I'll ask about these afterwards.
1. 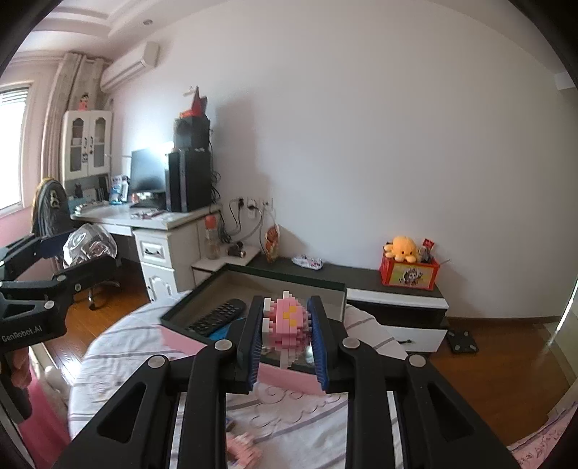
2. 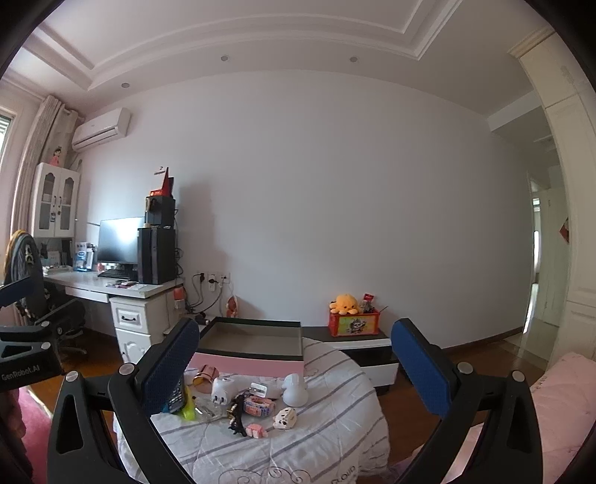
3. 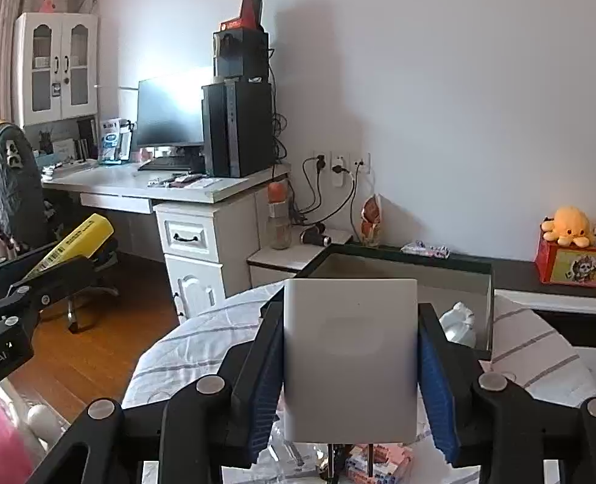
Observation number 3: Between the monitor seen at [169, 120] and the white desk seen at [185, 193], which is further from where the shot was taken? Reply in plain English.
It would be the monitor.

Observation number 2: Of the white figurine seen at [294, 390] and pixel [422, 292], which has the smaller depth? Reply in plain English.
Pretty sure it's the white figurine seen at [294, 390].

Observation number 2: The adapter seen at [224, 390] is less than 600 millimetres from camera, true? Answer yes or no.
yes

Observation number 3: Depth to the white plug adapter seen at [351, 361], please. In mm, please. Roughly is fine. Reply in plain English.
The white plug adapter seen at [351, 361] sits about 102 millimetres away.

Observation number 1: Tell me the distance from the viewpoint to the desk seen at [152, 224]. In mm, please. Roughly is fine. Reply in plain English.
Close to 1022 millimetres.

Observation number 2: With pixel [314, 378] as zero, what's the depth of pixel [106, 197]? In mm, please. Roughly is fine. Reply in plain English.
Close to 1094 millimetres.

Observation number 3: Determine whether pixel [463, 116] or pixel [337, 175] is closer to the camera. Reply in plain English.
I'd say pixel [463, 116].

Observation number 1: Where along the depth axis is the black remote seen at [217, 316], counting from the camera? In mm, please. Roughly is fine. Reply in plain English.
It's roughly 377 millimetres from the lens.

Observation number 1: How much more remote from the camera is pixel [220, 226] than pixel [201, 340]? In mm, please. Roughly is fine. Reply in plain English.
I'd say 1194 millimetres.

